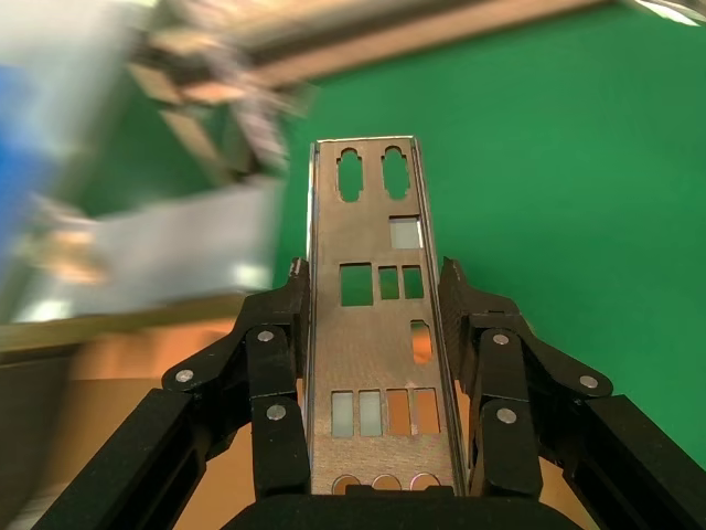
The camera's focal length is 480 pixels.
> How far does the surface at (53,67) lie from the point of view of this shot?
The surface at (53,67) sits 36.8 centimetres from the camera.
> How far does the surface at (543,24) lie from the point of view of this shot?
The surface at (543,24) sits 67.0 centimetres from the camera.
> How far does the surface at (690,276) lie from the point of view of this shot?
The surface at (690,276) sits 42.2 centimetres from the camera.
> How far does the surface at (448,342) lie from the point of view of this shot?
The surface at (448,342) sits 14.9 centimetres from the camera.
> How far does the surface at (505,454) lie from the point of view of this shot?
The surface at (505,454) sits 8.7 centimetres from the camera.
